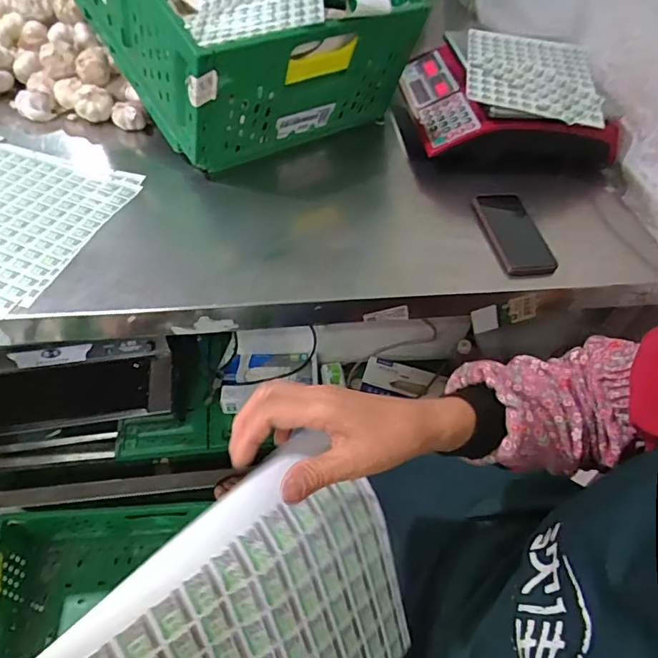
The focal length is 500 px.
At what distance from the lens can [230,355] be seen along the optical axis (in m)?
1.175

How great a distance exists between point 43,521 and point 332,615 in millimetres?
895

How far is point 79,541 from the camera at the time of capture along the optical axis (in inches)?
44.68

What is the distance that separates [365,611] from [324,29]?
68.2 cm

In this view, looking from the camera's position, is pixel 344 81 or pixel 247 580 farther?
pixel 344 81

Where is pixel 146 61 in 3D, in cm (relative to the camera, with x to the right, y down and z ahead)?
(-26.6, -38.8, 72.6)

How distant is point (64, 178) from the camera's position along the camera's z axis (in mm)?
747

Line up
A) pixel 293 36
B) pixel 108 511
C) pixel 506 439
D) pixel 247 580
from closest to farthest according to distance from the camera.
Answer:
pixel 247 580
pixel 506 439
pixel 293 36
pixel 108 511

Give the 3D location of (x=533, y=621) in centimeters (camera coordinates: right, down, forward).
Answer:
(13.8, 19.9, 33.9)

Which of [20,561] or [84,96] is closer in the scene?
[84,96]

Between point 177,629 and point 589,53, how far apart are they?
104.3 centimetres

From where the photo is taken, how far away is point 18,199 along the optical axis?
0.713 m

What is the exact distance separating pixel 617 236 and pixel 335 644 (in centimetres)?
70.5

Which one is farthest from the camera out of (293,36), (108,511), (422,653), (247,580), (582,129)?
(108,511)

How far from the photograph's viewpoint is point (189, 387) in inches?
45.61

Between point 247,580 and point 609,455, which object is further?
point 609,455

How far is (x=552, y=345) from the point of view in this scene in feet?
3.693

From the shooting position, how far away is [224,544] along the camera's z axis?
30.5cm

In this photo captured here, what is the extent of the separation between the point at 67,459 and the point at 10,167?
64.1 cm

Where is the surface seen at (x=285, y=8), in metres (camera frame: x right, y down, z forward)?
(-0.063, -0.469, 0.730)

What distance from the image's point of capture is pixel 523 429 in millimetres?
379

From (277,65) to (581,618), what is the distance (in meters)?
0.680

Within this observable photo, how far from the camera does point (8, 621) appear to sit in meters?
1.010
